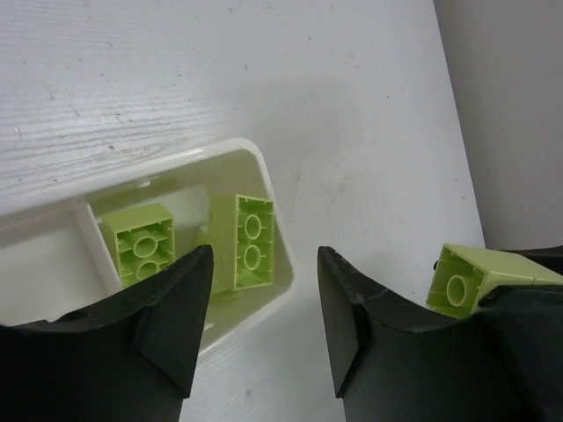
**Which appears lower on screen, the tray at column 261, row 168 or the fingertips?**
The fingertips.

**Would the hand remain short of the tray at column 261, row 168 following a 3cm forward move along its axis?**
Yes.

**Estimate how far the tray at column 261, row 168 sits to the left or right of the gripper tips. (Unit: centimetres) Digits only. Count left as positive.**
0.6

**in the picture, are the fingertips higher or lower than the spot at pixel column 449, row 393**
Higher.

